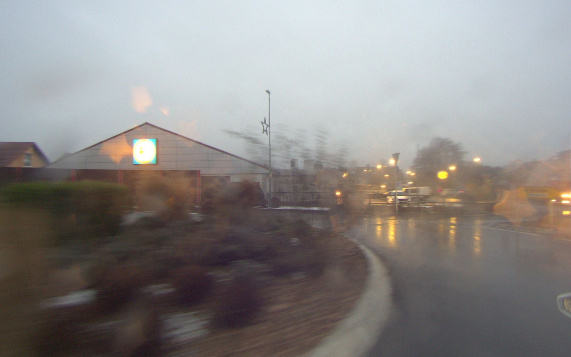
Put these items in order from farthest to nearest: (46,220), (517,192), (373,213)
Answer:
1. (373,213)
2. (517,192)
3. (46,220)

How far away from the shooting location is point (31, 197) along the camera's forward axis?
4442 mm

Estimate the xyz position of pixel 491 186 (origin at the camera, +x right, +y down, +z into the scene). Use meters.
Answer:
(8.84, 0.23, 12.68)

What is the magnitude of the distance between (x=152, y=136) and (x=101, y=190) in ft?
87.9

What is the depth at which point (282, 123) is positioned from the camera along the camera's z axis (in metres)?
4.74

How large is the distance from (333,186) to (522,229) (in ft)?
33.3

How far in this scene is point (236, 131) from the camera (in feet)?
17.2

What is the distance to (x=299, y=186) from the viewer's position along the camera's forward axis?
529 cm

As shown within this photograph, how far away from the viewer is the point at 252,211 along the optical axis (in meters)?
7.29

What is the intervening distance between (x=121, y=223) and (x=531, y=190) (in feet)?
48.6

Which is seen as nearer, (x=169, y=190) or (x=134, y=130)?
(x=169, y=190)

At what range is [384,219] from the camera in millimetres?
18600

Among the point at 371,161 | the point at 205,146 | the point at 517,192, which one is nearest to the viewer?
the point at 371,161

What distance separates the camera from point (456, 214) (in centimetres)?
1991

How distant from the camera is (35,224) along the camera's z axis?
2.74 m

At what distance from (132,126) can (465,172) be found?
55.4m

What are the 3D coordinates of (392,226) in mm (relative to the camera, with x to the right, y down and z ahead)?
(6987, 2954, 19467)

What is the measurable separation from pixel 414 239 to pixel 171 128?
26990mm

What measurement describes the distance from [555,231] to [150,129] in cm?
3099

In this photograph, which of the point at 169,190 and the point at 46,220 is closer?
the point at 46,220

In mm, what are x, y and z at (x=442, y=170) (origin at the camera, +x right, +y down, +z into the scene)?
(39806, -2619, 75401)

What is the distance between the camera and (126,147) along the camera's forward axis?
29961mm

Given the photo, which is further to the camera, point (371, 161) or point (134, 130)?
point (134, 130)
